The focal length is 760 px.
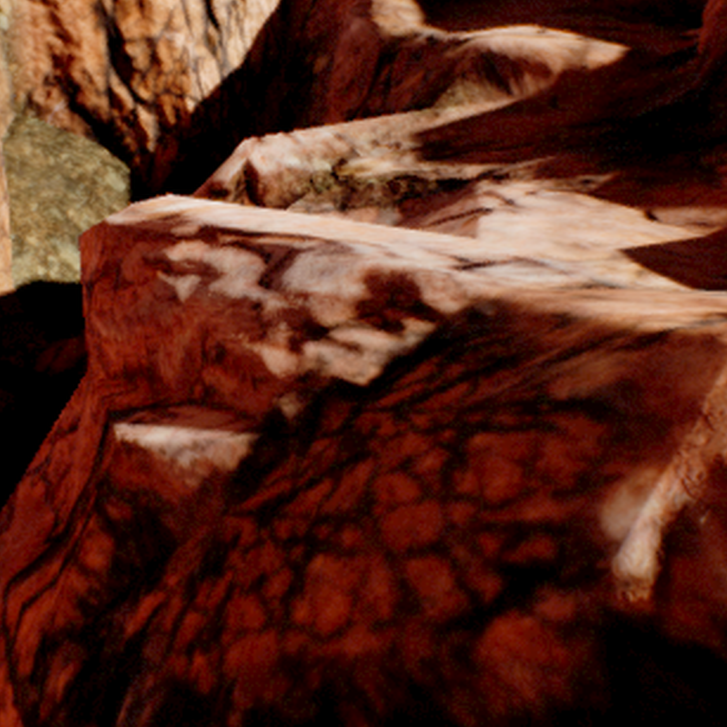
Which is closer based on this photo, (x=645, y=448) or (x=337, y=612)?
(x=645, y=448)

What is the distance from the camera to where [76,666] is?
229 inches

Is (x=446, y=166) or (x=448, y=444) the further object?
(x=446, y=166)

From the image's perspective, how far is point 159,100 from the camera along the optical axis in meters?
22.4

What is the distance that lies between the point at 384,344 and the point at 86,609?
11.1 ft

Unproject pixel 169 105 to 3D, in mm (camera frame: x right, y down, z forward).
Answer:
(-6138, -8162, 22512)

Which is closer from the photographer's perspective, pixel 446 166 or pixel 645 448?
pixel 645 448

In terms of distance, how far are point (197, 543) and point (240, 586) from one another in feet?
2.89

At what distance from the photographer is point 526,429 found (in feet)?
15.6

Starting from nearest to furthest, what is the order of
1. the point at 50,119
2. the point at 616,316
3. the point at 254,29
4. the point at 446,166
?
the point at 616,316
the point at 446,166
the point at 50,119
the point at 254,29

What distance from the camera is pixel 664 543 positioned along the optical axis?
3779 mm

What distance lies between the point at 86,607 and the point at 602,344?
4.55 metres

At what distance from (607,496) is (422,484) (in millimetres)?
1133

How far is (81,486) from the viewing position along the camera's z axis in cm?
851

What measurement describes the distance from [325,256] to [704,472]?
460 cm

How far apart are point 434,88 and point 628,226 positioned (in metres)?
8.05

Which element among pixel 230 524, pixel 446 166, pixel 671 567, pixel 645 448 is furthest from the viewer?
pixel 446 166

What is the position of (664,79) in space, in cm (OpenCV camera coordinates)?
(592, -578, 1576)

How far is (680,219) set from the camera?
10.6 metres

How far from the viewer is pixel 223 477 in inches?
252

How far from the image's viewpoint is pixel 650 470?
4054mm

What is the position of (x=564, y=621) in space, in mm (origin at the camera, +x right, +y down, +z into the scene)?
(848, 1109, 3669)

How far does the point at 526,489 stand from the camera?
4358mm
